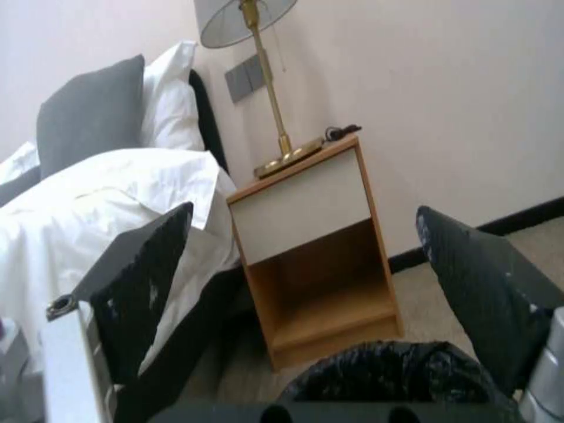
Operator: camera to the point at x=165, y=329 distance pls
Options: 79.2 cm | 52.0 cm
Robot: 52.0 cm
Operator: The point at x=493, y=88 and the point at x=165, y=329: distance?
Options: 387.7 cm | 204.9 cm | 733.6 cm | 108.3 cm
Robot: 108.3 cm
Operator: If you measured from the camera, would the point at x=119, y=36 or the point at x=503, y=141 be closer?
Options: the point at x=119, y=36 | the point at x=503, y=141
Robot: the point at x=503, y=141
Operator: Can you tell how far the point at x=493, y=88 is from the camera?
Options: 61.2 cm | 91.8 cm
Robot: 91.8 cm
